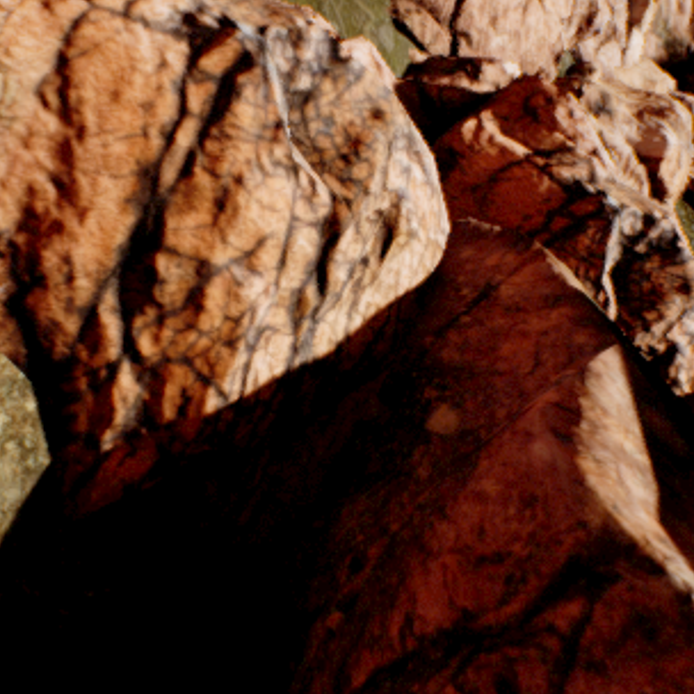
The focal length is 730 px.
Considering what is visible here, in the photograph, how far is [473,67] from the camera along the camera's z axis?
24.7 m

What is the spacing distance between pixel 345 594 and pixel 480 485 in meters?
3.10

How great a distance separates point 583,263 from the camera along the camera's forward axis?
19784 mm

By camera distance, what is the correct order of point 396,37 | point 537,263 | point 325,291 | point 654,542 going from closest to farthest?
1. point 654,542
2. point 325,291
3. point 537,263
4. point 396,37

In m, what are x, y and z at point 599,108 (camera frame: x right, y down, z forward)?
(12.11, -11.53, 34.27)

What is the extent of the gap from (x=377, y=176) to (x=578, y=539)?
26.2ft

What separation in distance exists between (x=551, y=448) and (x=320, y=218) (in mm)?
5982

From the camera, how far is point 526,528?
10985 mm

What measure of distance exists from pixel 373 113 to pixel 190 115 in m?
4.06

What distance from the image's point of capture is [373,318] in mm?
16033

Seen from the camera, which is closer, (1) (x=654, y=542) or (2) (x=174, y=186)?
(1) (x=654, y=542)

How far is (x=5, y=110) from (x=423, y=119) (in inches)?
583

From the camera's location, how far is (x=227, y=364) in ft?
42.6

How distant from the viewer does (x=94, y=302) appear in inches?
492

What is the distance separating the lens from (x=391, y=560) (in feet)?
41.1

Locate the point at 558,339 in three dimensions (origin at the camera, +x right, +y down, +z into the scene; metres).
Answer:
(4.45, -0.22, 15.37)

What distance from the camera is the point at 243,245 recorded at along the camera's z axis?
13090 millimetres

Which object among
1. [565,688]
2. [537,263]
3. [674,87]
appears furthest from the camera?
[674,87]

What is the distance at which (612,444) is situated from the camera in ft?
39.4

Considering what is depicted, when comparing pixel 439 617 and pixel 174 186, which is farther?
pixel 174 186

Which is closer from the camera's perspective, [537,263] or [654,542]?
[654,542]

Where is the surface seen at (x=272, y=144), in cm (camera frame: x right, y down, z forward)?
(-136, -374, 1320)

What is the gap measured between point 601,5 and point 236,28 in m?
27.1
